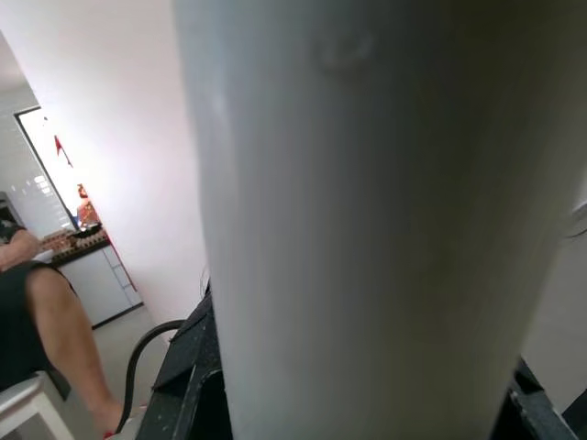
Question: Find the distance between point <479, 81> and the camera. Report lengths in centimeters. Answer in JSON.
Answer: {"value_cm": 4.1}

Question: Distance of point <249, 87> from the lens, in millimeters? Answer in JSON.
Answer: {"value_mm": 47}

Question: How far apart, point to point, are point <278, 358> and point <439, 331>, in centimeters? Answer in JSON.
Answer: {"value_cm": 2.5}

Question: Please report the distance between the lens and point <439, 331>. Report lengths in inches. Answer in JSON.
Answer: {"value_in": 2.0}

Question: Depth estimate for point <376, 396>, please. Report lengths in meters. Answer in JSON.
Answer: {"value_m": 0.057}

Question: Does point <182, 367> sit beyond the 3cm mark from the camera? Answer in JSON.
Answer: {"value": true}

